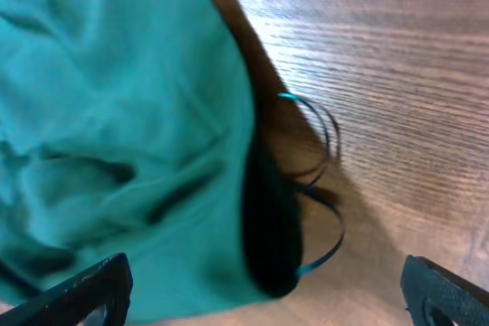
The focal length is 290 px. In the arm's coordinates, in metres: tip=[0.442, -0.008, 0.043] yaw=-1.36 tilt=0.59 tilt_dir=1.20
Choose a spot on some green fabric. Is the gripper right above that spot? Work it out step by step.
Green fabric: pixel (119, 113)
Spot straight below the gripper: (327, 224)
Offset right in the image ≈ -0.140 m
Offset up in the image ≈ 0.056 m
Image right, in the arm's axes = (cos(yaw), sin(yaw)) = (cos(-1.36), sin(-1.36)) = (0.209, -0.978)
Image up, in the arm's axes = (-sin(yaw), cos(yaw)) = (0.978, 0.209)
Move = offset right × image right + offset up × image up = -0.140 × (0.209, -0.978) + 0.056 × (0.978, 0.209) = (0.026, 0.149) m
Target = tip + move = (0.442, -0.008) + (0.026, 0.149) = (0.468, 0.141) m
Length of the move = √(0.026² + 0.149²) = 0.151 m
Lined up (within 0.02 m)? 0.151 ≥ 0.02, so no
